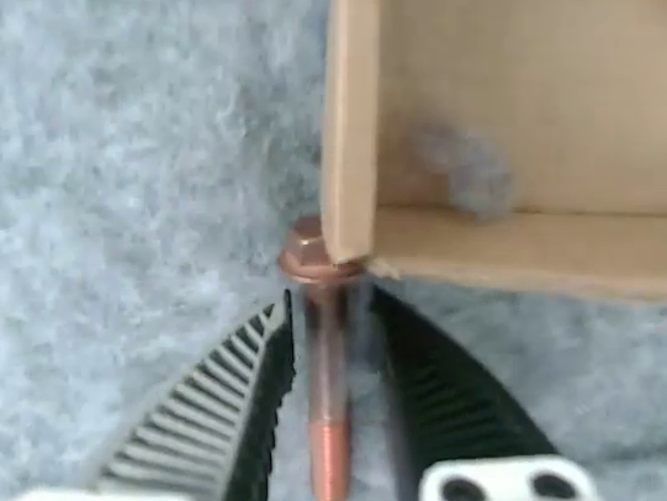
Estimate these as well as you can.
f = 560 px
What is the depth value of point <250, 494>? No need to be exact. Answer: approximately 9 cm
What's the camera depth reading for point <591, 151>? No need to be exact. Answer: approximately 12 cm
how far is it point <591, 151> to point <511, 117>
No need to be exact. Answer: approximately 2 cm
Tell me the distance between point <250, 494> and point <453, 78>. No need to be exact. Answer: approximately 8 cm
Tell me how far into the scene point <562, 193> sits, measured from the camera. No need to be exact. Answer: approximately 12 cm
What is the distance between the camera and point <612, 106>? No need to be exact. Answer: approximately 12 cm
